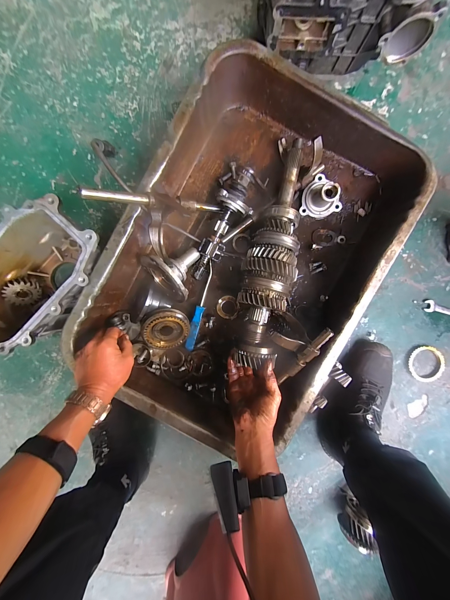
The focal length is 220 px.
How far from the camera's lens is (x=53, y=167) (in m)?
0.458

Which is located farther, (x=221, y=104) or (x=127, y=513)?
(x=127, y=513)

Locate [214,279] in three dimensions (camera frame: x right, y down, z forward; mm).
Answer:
(-23, -43, 467)

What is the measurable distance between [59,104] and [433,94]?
2.564ft

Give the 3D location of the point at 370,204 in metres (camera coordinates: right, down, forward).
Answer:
(0.302, -0.199, 0.452)

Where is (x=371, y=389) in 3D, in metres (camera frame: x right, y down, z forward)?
(0.289, 0.177, 0.430)

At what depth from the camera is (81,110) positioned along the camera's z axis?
0.455 m

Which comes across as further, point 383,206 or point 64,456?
point 383,206

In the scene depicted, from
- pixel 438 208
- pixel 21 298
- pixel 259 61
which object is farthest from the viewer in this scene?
pixel 438 208

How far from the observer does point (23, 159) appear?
0.456 m

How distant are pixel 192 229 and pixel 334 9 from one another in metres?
0.410

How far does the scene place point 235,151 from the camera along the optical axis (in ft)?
1.486

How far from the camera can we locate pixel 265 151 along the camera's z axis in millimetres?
454

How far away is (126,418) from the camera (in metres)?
0.429

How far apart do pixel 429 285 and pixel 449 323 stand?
96mm

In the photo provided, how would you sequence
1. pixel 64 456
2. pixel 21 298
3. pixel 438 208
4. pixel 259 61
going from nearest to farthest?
pixel 64 456
pixel 259 61
pixel 21 298
pixel 438 208

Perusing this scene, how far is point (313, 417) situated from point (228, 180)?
1.802 ft

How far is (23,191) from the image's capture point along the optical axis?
1.509ft

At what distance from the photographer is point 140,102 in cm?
45.7

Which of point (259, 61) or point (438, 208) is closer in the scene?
point (259, 61)

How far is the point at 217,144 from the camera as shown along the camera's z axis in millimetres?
454

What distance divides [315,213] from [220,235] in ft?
0.674

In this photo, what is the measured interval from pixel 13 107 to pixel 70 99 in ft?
0.388
